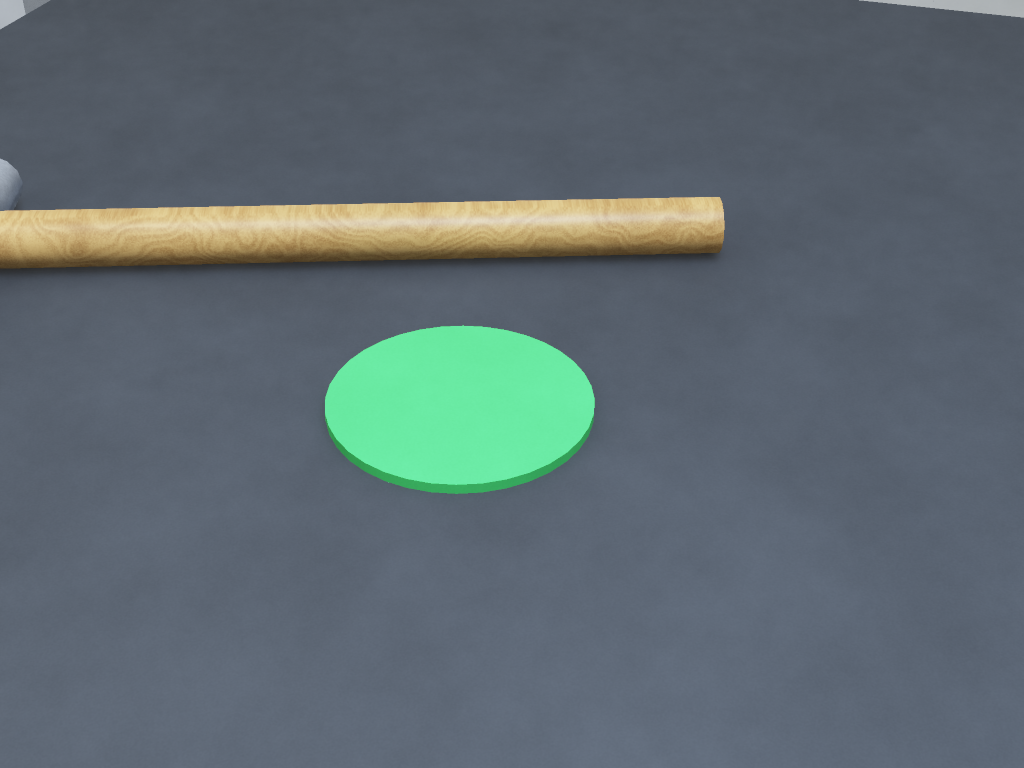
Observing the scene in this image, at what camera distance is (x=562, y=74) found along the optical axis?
0.76 m

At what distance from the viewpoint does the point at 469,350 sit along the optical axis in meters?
0.52

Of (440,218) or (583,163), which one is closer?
(440,218)

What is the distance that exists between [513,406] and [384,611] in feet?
0.36

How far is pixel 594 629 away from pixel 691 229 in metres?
0.23

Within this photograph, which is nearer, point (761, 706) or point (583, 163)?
point (761, 706)

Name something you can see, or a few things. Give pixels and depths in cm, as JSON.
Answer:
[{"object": "coaster", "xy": [459, 409], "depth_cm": 48.3}]

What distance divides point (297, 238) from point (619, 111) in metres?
0.23

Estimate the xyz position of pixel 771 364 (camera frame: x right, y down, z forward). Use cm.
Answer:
(10.2, -0.8, 51.7)

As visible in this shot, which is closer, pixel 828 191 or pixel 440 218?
pixel 440 218

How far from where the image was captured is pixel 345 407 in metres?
0.48

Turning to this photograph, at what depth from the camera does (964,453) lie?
1.548ft

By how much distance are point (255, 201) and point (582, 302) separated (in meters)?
0.17

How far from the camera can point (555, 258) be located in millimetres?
583

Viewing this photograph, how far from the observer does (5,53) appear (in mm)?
772

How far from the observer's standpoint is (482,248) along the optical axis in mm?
568

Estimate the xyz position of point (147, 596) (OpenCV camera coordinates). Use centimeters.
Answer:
(-11.3, 6.6, 40.9)

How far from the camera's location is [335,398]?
0.49 m
